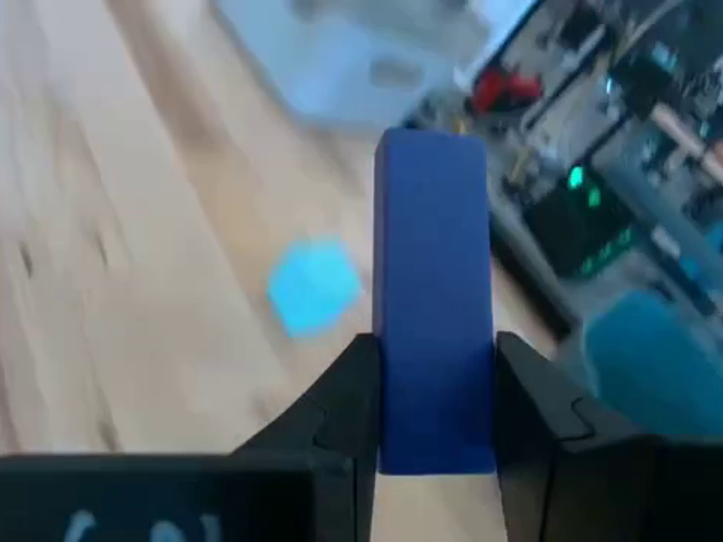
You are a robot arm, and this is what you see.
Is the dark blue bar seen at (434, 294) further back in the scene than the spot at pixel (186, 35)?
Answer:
no
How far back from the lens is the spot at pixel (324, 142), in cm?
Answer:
~37.2 cm
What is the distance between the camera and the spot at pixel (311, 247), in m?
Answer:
~0.233 m
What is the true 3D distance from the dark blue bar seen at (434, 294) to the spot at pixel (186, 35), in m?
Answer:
~0.345 m
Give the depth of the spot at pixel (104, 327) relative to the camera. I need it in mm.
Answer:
~186 mm
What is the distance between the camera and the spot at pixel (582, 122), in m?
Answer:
~3.067 m
